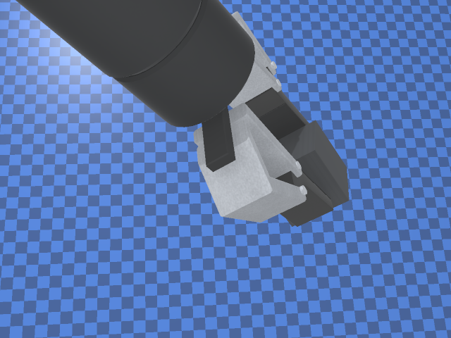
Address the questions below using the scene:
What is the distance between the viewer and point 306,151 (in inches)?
12.08

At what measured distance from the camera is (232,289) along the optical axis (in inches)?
19.82

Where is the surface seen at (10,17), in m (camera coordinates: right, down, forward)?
(-0.211, -0.149, 0.570)

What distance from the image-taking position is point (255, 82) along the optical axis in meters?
0.307

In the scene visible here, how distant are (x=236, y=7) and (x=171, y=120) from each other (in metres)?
0.371

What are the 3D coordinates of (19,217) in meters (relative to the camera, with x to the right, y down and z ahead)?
(-0.181, 0.043, 0.507)

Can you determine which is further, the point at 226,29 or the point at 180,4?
the point at 226,29

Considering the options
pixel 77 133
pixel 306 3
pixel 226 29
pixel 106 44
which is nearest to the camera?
pixel 106 44

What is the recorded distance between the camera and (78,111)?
1.785 feet

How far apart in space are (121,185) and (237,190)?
298 millimetres

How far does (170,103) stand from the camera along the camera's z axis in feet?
0.797

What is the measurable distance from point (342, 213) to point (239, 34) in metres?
0.321

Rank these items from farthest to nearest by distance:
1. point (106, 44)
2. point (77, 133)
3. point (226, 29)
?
point (77, 133) > point (226, 29) > point (106, 44)

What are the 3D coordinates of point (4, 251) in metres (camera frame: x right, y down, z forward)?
(-0.190, 0.071, 0.497)

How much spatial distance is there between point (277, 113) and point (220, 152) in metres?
0.097

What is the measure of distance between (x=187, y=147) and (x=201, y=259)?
0.348ft

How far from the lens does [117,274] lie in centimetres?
49.9

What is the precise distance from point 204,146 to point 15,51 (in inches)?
15.03

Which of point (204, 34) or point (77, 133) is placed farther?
point (77, 133)

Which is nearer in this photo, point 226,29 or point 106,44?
point 106,44

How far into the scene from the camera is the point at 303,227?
0.527 meters

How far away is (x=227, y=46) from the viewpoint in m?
0.238

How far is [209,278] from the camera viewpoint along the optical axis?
1.656 ft
